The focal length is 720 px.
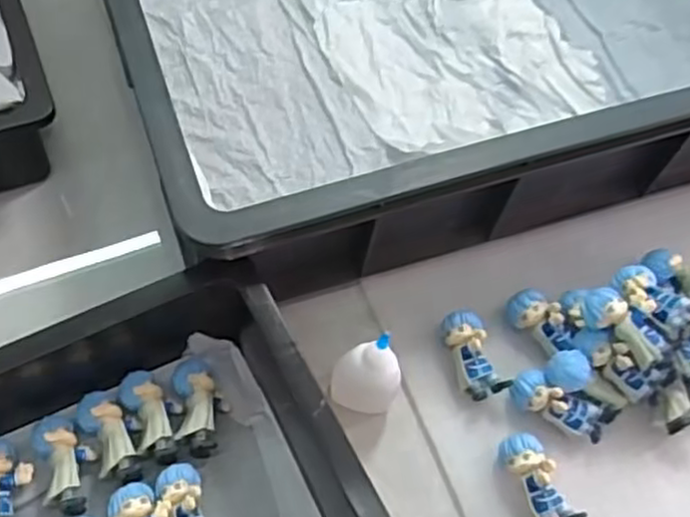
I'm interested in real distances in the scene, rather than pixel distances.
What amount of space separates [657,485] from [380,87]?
14.54 inches

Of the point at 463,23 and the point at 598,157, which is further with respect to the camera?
the point at 463,23

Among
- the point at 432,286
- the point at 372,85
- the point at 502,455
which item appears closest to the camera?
the point at 502,455

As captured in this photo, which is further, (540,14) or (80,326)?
(540,14)

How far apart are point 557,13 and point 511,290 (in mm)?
291

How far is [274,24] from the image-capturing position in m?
0.647

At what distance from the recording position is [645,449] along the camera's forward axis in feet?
1.669

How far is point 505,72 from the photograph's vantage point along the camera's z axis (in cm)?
65.3

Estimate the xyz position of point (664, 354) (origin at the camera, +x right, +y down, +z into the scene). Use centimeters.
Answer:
(20.0, 6.1, 48.1)

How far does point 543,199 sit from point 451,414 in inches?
6.73

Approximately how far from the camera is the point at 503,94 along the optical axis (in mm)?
640

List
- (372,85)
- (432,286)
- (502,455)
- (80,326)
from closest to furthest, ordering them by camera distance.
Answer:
(80,326) → (502,455) → (432,286) → (372,85)

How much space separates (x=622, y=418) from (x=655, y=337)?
0.207 feet

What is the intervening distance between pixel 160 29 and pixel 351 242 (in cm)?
26.3

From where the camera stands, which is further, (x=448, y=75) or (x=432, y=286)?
(x=448, y=75)

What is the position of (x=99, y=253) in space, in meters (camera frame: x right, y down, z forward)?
(-0.193, -0.004, 0.548)

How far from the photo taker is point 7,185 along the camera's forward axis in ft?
1.768

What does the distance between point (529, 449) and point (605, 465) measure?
63 mm

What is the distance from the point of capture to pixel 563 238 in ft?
1.958

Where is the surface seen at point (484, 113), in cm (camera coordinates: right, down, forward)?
(11.3, -12.1, 62.7)

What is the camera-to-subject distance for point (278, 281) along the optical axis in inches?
20.48

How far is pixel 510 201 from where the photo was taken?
0.522 metres

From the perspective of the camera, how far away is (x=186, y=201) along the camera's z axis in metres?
0.425
